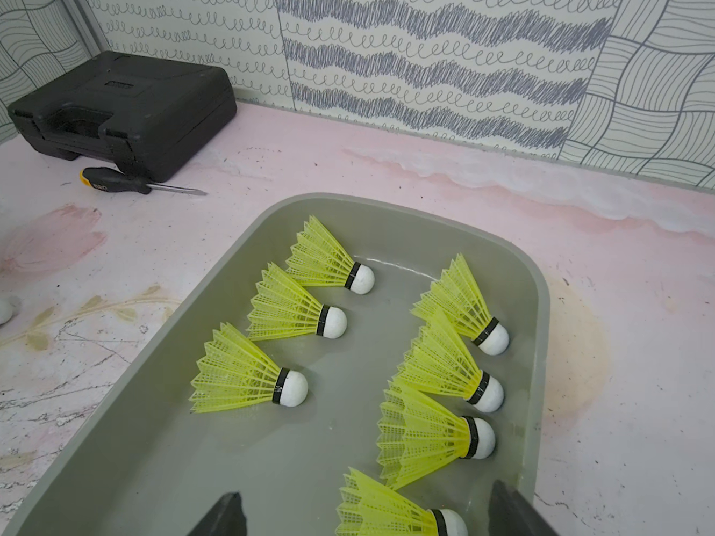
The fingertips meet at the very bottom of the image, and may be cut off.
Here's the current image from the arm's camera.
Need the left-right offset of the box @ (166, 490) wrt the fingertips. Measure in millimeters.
left 142 mm
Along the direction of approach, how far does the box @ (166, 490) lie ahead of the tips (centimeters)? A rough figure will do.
approx. 11 cm
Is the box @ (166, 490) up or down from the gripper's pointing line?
down
